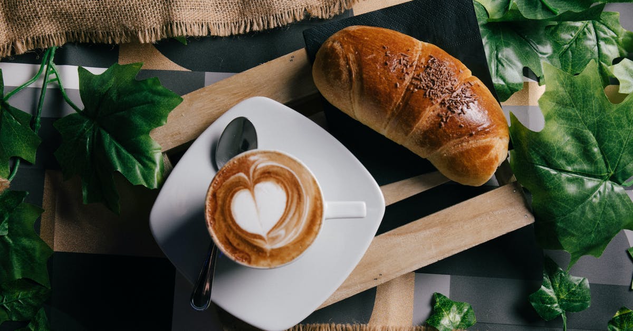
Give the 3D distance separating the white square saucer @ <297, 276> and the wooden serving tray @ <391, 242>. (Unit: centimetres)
About 8cm.
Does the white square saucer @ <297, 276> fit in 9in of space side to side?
Yes.
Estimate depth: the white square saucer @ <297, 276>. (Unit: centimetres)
About 48cm.
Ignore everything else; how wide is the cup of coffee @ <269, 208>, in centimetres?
About 8cm.
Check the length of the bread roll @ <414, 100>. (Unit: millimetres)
About 160mm.
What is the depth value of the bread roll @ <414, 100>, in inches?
About 19in.
